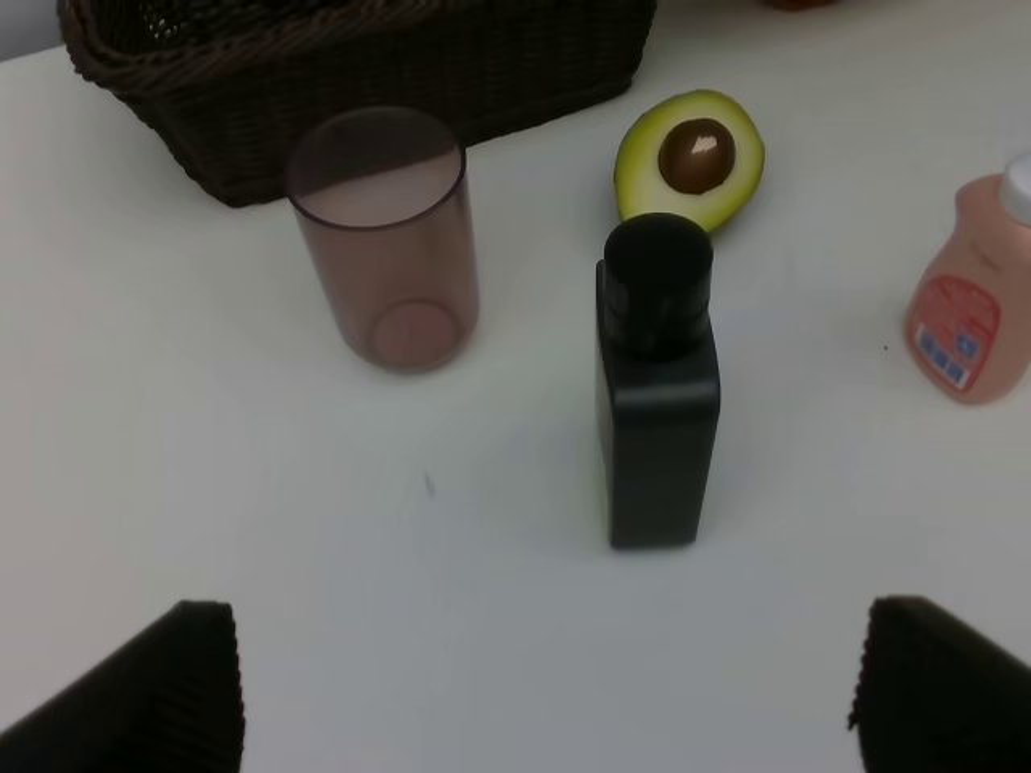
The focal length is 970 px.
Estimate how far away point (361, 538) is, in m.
0.386
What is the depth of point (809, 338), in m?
0.442
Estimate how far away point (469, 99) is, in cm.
49.4
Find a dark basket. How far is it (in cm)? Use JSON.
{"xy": [356, 66], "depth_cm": 44.7}
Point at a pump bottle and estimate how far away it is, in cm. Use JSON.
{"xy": [656, 388], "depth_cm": 29.4}
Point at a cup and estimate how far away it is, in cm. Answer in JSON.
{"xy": [389, 242], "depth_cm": 34.8}
